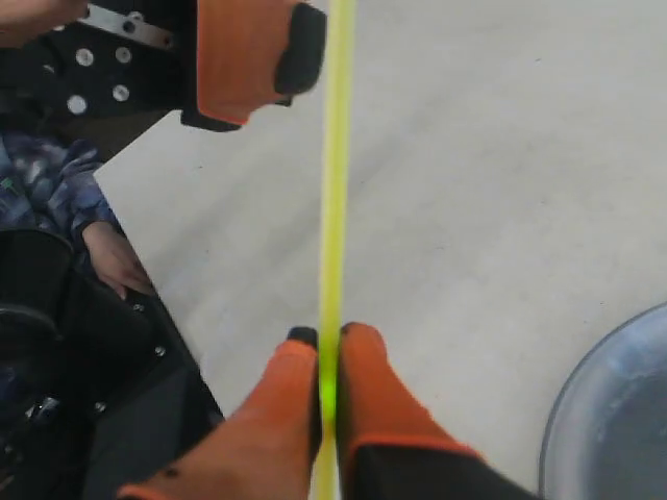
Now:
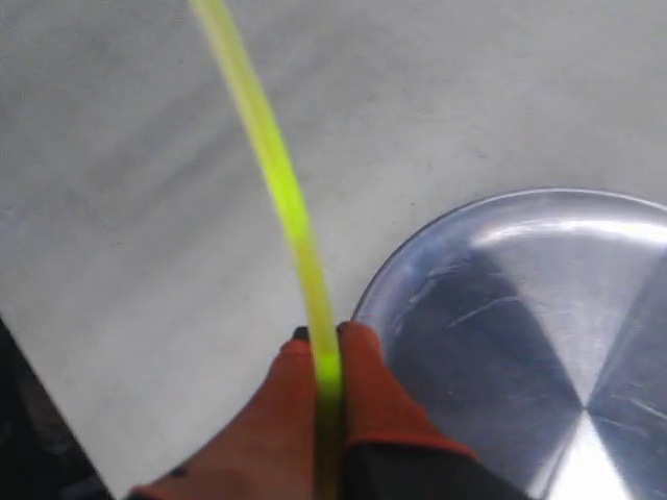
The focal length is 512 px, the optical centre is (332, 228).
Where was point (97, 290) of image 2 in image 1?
hidden
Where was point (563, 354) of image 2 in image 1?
out of view
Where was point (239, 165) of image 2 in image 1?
[418, 268]
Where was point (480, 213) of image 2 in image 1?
out of view
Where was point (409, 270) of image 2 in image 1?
[607, 372]
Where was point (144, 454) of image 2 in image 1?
out of view
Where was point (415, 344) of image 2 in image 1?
[623, 452]
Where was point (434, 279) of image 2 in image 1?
[636, 384]
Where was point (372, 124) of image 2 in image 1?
[548, 226]
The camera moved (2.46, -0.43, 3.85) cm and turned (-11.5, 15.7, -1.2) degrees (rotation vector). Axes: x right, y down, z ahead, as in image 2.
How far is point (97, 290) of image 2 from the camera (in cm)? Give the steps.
In image 1: hidden, so can't triangulate
Estimated depth: about 37.6 cm
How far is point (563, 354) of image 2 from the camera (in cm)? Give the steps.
In image 1: out of view, so can't triangulate
Estimated depth: about 29.1 cm
